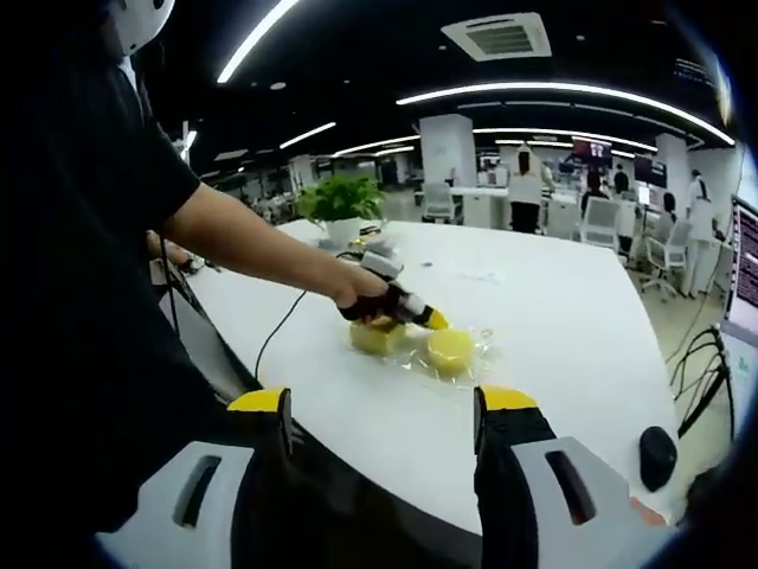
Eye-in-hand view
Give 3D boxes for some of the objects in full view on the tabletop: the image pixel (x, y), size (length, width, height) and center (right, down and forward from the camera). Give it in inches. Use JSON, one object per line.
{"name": "yellow round sponge", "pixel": [450, 352], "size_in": [2.7, 2.6, 1.7], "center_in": [4.4, 4.4, 14.7]}

